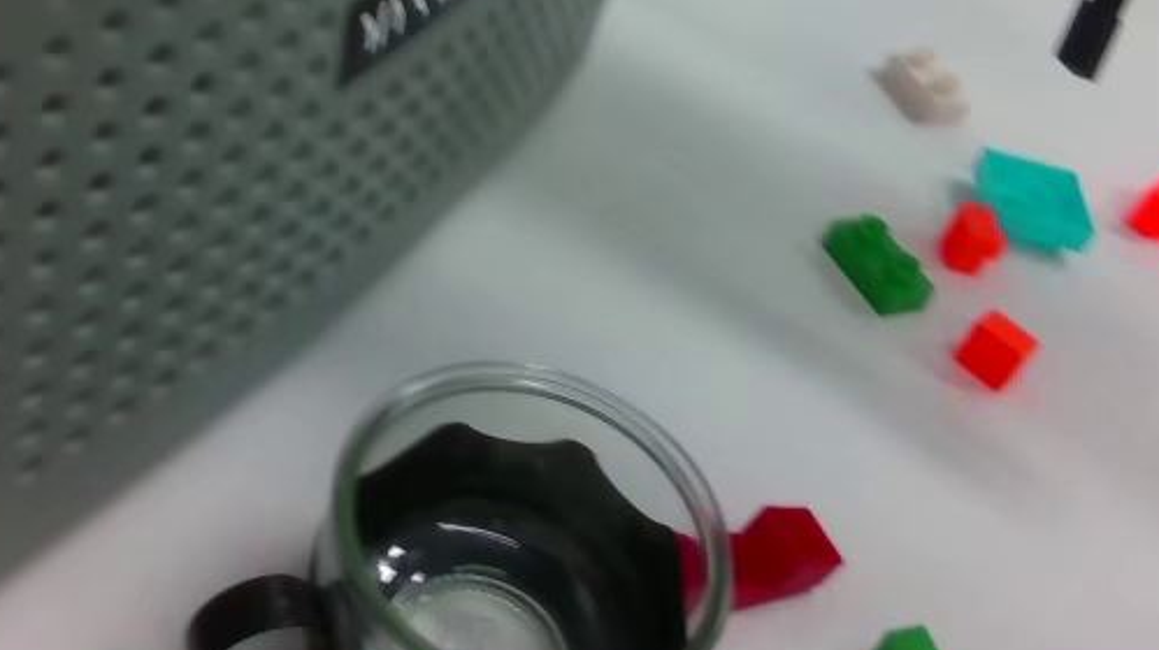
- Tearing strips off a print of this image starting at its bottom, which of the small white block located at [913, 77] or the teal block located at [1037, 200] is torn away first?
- the teal block
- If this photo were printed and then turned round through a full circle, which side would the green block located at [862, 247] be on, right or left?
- right
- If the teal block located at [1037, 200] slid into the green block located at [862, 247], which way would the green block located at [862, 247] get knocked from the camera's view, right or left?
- left
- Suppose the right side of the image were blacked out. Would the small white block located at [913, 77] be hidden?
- yes
